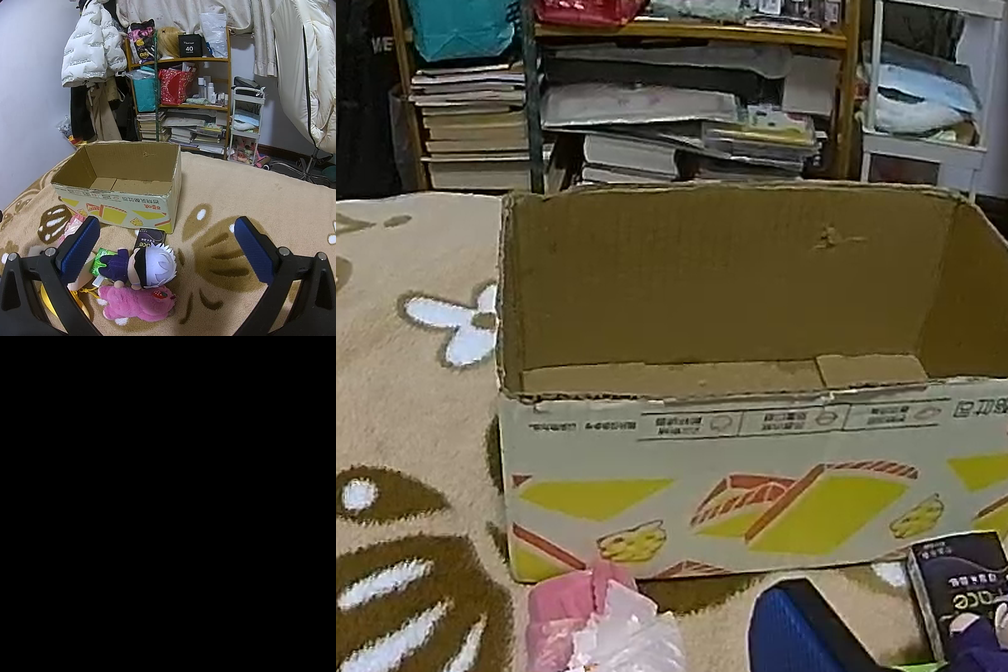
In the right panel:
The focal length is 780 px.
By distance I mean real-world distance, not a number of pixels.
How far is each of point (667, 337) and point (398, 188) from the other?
951 millimetres

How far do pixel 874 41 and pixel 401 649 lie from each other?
1000 mm

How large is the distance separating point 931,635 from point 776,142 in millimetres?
958

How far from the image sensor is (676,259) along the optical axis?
1.281ft

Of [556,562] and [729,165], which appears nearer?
[556,562]

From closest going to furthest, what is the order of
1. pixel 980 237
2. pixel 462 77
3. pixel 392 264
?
pixel 980 237 < pixel 392 264 < pixel 462 77

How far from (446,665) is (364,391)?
0.170 metres

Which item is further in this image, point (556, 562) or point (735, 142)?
point (735, 142)

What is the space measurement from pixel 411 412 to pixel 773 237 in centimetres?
20.8

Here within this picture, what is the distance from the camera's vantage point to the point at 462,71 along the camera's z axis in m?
1.066

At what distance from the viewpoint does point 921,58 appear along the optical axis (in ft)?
3.799

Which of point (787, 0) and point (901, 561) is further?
point (787, 0)

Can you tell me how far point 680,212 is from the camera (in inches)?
14.79

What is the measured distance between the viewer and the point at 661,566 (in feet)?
1.040

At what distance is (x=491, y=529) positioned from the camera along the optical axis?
0.339 metres

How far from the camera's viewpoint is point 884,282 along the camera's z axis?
42.0 centimetres

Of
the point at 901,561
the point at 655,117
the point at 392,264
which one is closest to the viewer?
the point at 901,561

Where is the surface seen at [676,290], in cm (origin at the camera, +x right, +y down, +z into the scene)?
(0.3, -2.3, 40.2)

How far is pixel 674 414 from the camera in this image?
26.0cm

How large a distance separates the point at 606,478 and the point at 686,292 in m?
0.149

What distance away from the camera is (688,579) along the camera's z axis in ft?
1.083

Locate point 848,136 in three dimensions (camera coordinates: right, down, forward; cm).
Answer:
(27.8, -29.2, 113.5)

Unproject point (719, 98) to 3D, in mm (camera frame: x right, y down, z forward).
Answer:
(87, -362, 1172)
